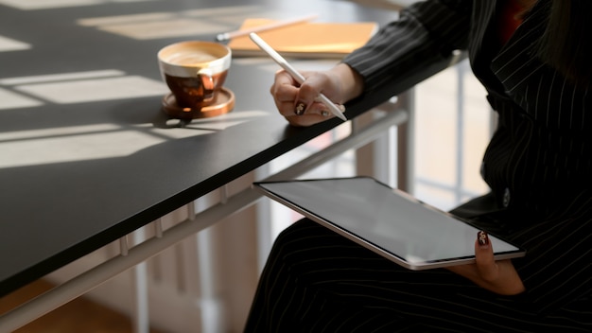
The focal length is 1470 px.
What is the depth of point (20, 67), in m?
1.954
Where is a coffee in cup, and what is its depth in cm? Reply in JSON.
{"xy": [195, 71], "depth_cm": 177.0}
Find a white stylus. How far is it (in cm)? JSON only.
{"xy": [294, 73], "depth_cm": 178.7}
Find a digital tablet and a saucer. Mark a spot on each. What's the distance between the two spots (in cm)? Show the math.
Digital tablet: pixel (386, 220), depth ~ 173.9 cm
Saucer: pixel (200, 113), depth ~ 179.3 cm
Gap across the image ~ 25.7 cm
Depth gap = 179.3 - 173.9 = 5.4 cm
Total distance = sqrt(gap across the image**2 + depth gap**2) = sqrt(25.7**2 + 5.4**2) = 26.3 cm
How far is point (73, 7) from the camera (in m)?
2.214
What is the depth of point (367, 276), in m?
1.801
